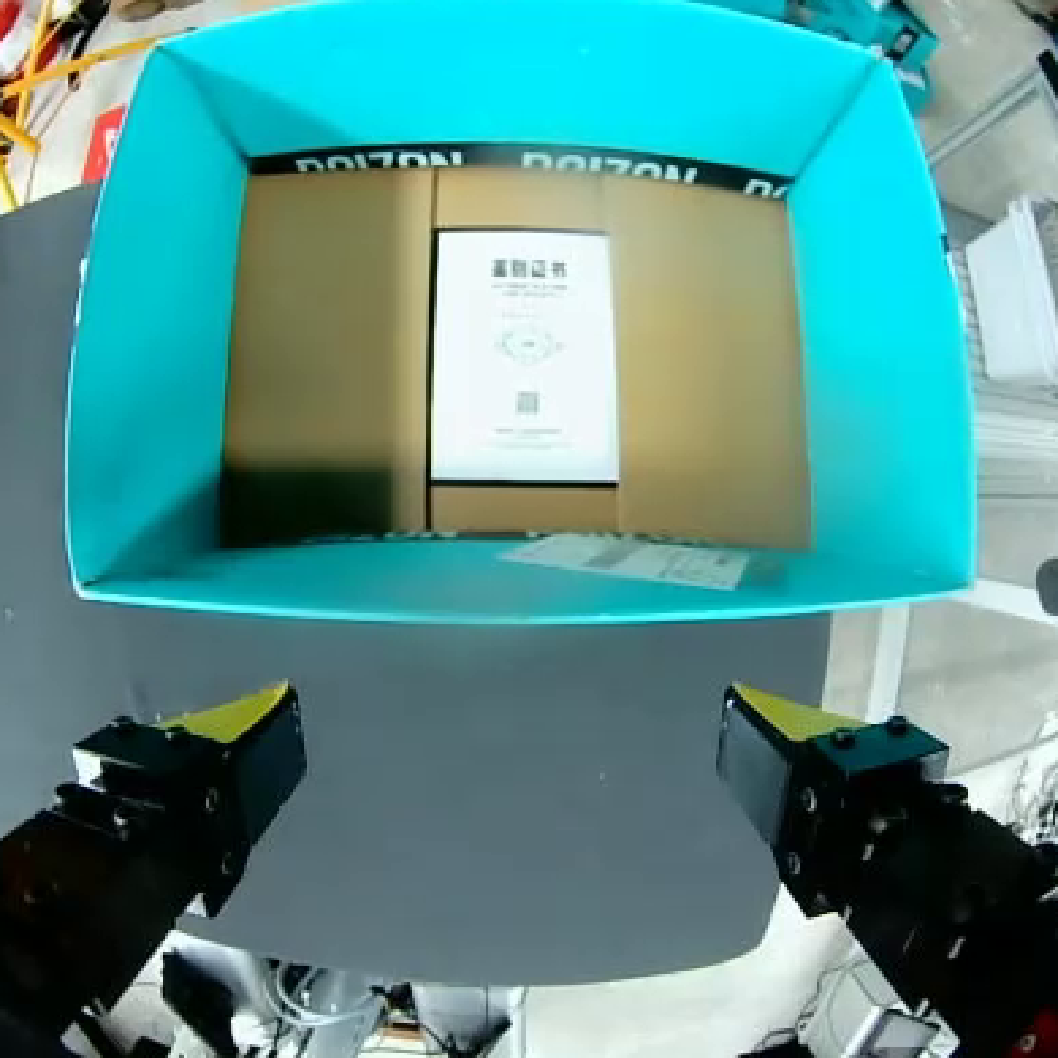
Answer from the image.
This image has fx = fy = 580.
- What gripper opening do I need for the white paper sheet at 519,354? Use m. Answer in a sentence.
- The real-world width of the white paper sheet at 519,354 is close to 0.113 meters.
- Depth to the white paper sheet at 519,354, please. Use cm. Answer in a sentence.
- From the viewpoint of this photo, the white paper sheet at 519,354 is 34.7 centimeters away.
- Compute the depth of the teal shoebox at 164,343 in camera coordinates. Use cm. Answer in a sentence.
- The camera is separated from the teal shoebox at 164,343 by 26.0 centimeters.
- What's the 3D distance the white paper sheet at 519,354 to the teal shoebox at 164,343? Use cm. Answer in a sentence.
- Measured point to point, the white paper sheet at 519,354 and the teal shoebox at 164,343 are 21.1 centimeters apart.
